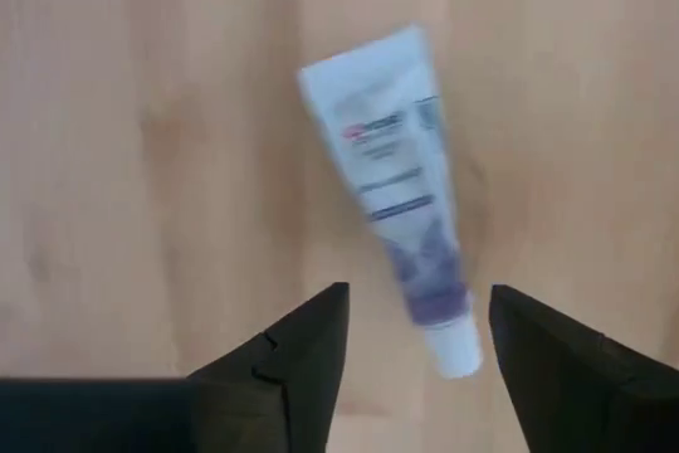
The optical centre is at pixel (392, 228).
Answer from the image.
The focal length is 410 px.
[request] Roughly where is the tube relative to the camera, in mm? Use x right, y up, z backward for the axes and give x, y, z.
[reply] [-6, 41, -118]
